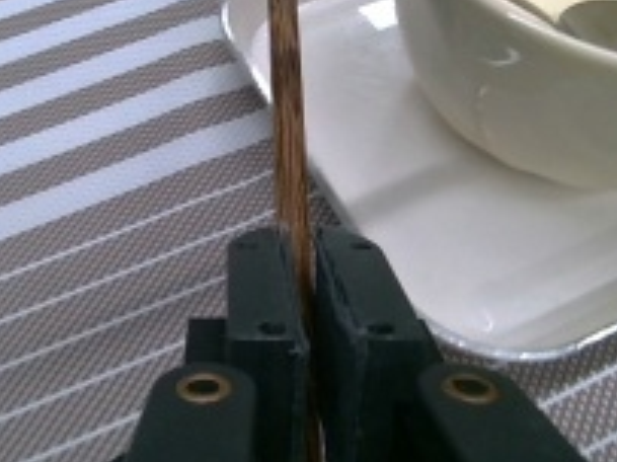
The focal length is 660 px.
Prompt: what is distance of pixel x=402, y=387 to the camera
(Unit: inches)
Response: 3.1 in, roughly.

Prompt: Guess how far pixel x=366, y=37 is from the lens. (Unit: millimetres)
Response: I'd say 221 mm.

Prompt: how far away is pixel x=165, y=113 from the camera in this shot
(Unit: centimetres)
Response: Roughly 20.2 cm from the viewpoint.

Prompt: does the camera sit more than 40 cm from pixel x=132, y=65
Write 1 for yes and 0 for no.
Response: 0

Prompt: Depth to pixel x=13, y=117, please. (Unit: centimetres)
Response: It's 20.0 cm away.

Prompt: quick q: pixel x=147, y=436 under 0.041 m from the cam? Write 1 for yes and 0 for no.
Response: 0

